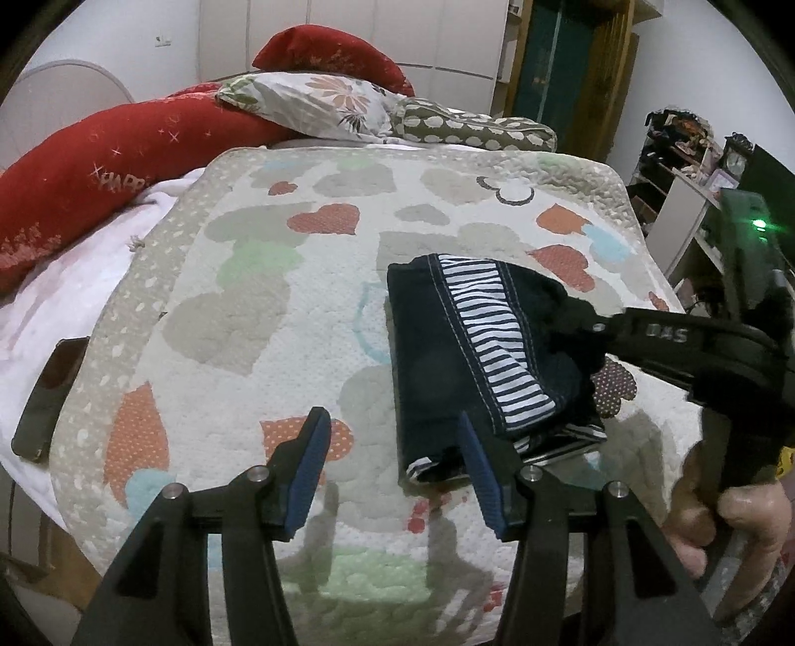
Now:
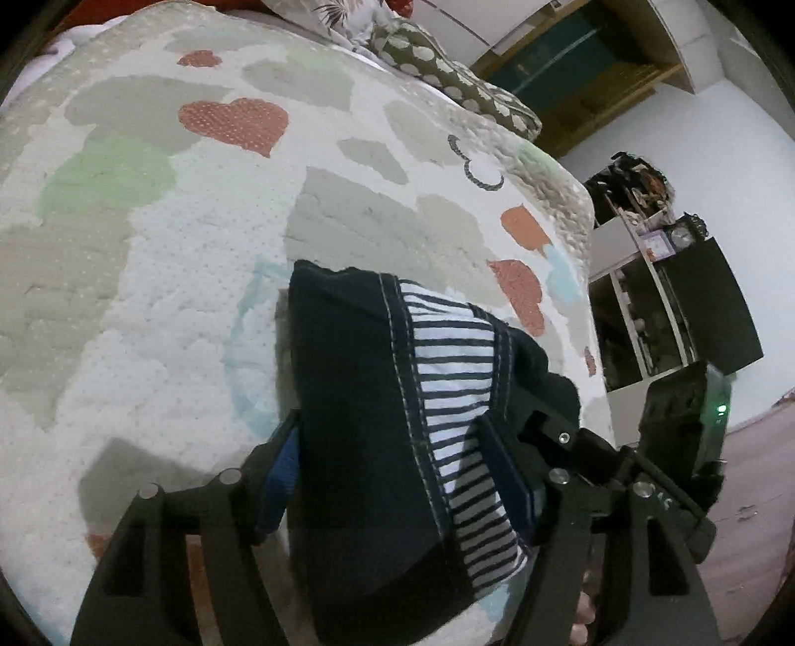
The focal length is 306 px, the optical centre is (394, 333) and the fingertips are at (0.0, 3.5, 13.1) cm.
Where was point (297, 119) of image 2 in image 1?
[363, 207]
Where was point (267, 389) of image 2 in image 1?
[380, 340]
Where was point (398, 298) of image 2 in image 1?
[436, 261]
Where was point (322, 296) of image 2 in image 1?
[398, 273]
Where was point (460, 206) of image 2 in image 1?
[495, 223]
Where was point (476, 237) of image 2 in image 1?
[512, 238]
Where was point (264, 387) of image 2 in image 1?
[378, 339]
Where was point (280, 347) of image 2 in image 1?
[385, 319]
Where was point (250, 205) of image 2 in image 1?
[351, 259]
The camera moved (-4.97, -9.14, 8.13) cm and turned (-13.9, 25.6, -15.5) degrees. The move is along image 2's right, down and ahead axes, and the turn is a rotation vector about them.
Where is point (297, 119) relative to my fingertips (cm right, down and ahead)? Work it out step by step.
In image 1: (363, 207)
Lens distortion: too large to triangulate
Depth by eye ≈ 20.2 cm
Right of the camera ≈ -8.2 cm
Down from the camera ≈ -18.1 cm
Offset = (right, down, depth) − fingertips = (-8.2, -18.1, 20.2) − (0.0, 3.5, 13.1) = (-8.2, -21.6, 7.1) cm
If I closed now, would that point be between the fingertips? no
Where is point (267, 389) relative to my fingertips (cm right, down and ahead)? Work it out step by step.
In image 1: (380, 340)
Lens distortion: small
With the camera's turn undone = (380, 340) rotated by (13.9, -25.6, 15.5) degrees = (238, 234)
Parallax in y = 234 − 389 = -155 px
Pixels from centre = 234 − 333 = -99 px
Depth = (focal length × move down − pixels from centre × move ahead) ÷ parallax = (306 × (-9.14) − (-99) × 8.13) ÷ (-155) = (-2796.84 − (-804.87)) ÷ (-155) = -1991.97 ÷ (-155) = 12.9 cm
Right of the camera ≈ -5.8 cm
Down from the camera ≈ 2.6 cm
Offset = (right, down, depth) − fingertips = (-5.8, 2.6, 12.9) − (0.0, 3.5, 13.1) = (-5.8, -0.9, -0.2) cm
If I closed now, would that point be between the fingertips? no
